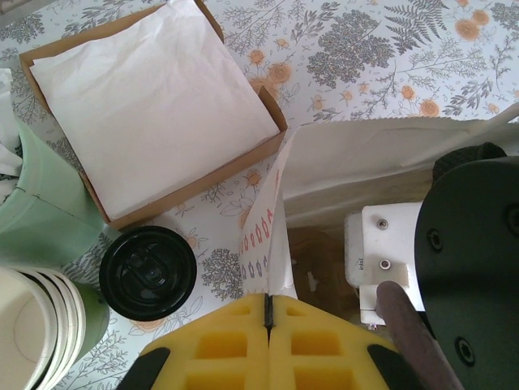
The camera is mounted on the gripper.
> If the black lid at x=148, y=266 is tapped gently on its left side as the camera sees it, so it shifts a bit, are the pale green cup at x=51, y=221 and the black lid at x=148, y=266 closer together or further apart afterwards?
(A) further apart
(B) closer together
A
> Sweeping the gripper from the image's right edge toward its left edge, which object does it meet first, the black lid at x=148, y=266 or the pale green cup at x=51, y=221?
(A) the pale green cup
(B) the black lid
B
